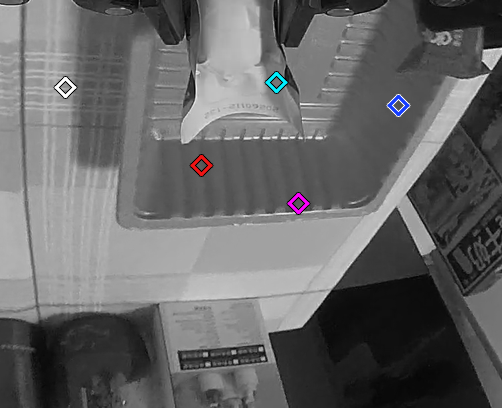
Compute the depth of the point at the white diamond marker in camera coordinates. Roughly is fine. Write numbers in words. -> Thirty-two centimetres
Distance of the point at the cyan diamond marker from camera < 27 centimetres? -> Yes
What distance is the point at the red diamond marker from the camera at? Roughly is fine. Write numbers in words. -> Thirty-eight centimetres
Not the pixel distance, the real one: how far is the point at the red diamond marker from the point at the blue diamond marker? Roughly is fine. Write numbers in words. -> Fifteen centimetres
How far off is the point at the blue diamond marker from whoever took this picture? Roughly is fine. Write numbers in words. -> Thirty-five centimetres
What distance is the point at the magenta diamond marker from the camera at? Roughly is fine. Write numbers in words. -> Thirty-nine centimetres
